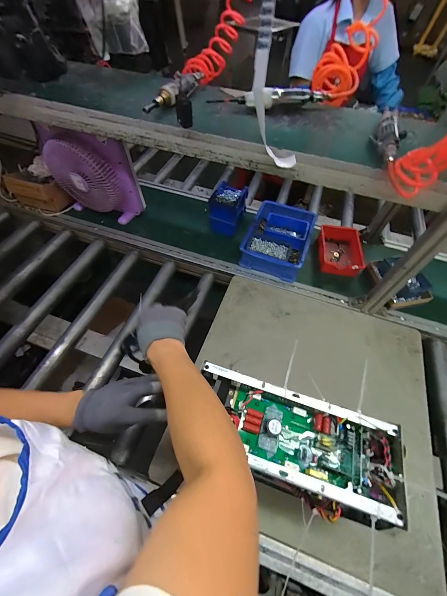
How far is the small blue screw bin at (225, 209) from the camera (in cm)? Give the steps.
Edges: (226, 182), (214, 232)
True size ≈ 19.4 cm
Size in pixels = √((226 − 214)² + (232 − 182)²) = 51 px
Focal length ≈ 250 px
Distance from the camera = focal length × true size / size in pixels = 250 × 19.4 / 51 = 95.1 cm
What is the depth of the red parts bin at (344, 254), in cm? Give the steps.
Edges: (341, 226), (341, 276)
True size ≈ 18.1 cm
Size in pixels = 276 − 226 = 50 px
Distance from the camera = focal length × true size / size in pixels = 250 × 18.1 / 50 = 90.5 cm
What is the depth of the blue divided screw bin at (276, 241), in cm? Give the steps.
Edges: (288, 205), (265, 273)
True size ≈ 25.8 cm
Size in pixels = √((288 − 265)² + (273 − 205)²) = 72 px
Distance from the camera = focal length × true size / size in pixels = 250 × 25.8 / 72 = 89.6 cm
